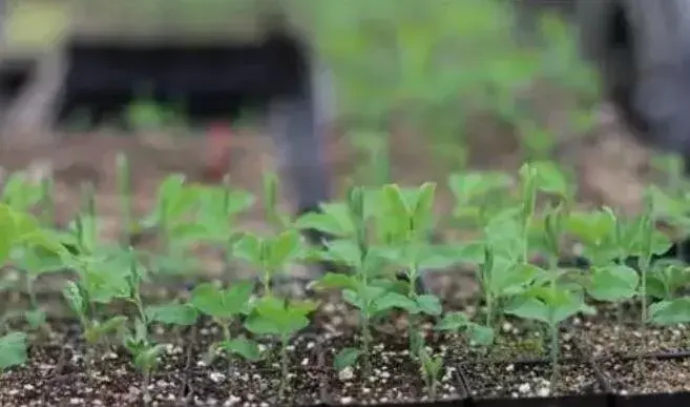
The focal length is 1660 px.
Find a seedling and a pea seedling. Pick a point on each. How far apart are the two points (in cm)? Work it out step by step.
Seedling: at (359, 265), depth ≈ 71.9 cm
Pea seedling: at (604, 257), depth ≈ 75.0 cm
Gap in the image plane ≈ 11.1 cm
Depth gap = 75.0 - 71.9 = 3.1 cm
Distance = sqrt(gap in the image plane^2 + depth gap^2) = sqrt(11.1^2 + 3.1^2) = 11.5 cm
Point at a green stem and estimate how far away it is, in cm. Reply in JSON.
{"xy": [555, 355], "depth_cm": 71.4}
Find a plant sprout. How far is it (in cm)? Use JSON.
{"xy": [280, 326], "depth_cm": 69.5}
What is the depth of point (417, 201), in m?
0.728
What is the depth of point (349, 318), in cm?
79.9
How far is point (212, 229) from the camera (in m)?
0.768
